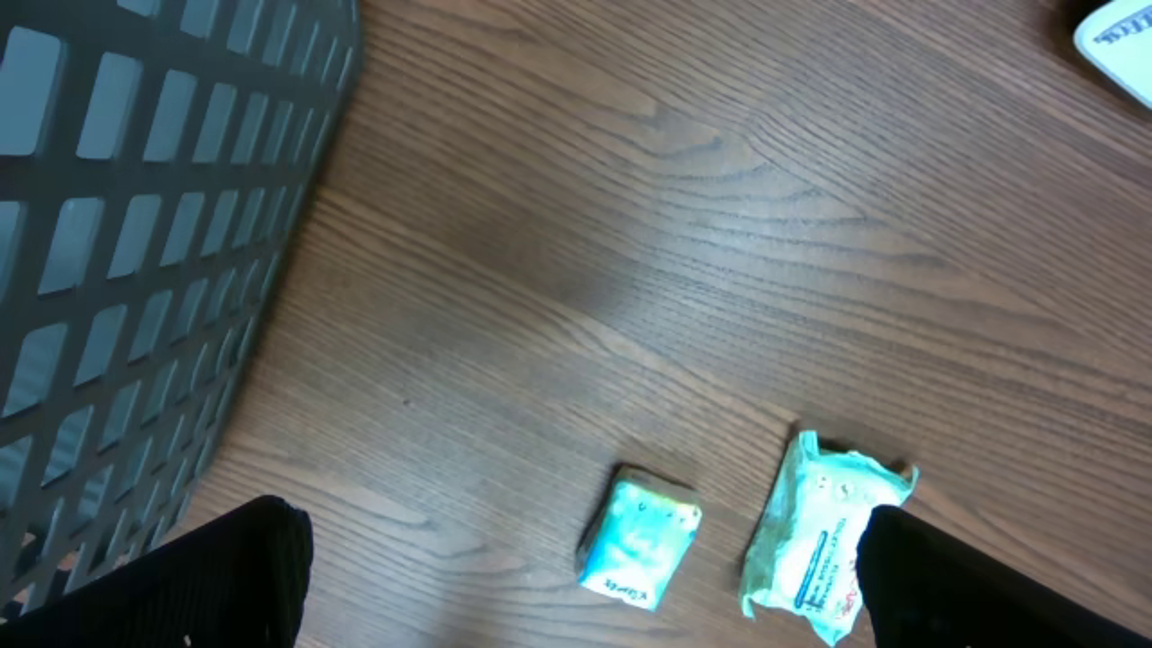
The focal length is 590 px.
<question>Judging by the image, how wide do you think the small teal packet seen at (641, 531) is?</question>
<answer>The small teal packet seen at (641, 531): about 53 millimetres.</answer>
